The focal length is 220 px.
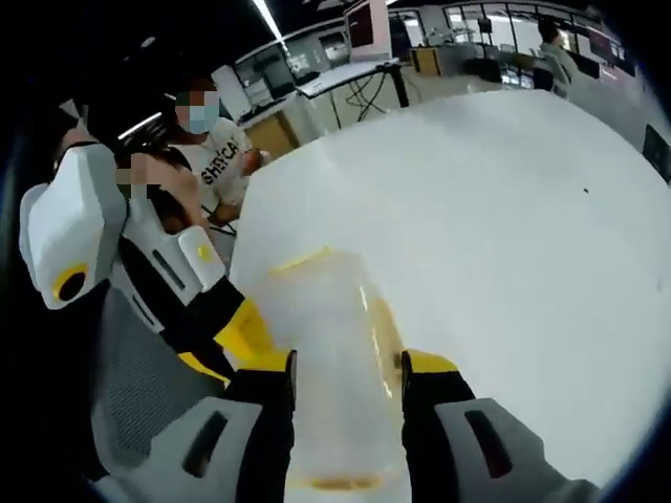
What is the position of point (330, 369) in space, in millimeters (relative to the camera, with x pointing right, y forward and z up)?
(-12, 191, -108)

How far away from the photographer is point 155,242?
0.258 ft

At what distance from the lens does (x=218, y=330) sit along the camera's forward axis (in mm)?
101

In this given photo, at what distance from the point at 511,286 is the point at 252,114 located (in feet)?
7.17

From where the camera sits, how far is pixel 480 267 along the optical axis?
0.20 meters

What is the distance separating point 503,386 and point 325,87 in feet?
2.10

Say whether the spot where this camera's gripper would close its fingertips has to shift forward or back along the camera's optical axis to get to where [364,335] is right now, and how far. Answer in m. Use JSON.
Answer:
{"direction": "forward", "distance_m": 0.073}

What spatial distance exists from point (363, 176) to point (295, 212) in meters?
0.13

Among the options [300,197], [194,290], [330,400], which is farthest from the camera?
[300,197]

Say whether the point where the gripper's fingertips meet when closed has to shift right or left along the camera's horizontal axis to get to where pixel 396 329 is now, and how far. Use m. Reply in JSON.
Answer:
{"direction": "right", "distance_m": 0.038}

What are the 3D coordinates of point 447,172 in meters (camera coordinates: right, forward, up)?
(0.157, 0.295, 0.126)

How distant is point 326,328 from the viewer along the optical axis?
21.8cm

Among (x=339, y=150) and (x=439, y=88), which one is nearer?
(x=339, y=150)

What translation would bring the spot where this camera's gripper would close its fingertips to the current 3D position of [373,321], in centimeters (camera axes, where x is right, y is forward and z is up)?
(1.8, 7.9, -0.8)

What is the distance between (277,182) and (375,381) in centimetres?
43.9

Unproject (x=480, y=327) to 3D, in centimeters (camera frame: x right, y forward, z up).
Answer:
(12.2, 16.3, -6.4)

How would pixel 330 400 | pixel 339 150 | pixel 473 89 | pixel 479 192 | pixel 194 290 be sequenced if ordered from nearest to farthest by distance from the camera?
pixel 194 290 → pixel 330 400 → pixel 479 192 → pixel 339 150 → pixel 473 89

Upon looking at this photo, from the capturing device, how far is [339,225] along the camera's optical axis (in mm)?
302

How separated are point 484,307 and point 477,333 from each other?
0.03m

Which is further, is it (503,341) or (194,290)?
(503,341)

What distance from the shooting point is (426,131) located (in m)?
0.39

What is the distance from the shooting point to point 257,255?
33.3cm

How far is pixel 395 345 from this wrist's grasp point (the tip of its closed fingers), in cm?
7.2

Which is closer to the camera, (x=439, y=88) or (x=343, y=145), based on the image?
(x=343, y=145)

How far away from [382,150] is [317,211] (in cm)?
18.5

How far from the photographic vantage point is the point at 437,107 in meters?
0.47

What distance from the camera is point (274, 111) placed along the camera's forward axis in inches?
61.68
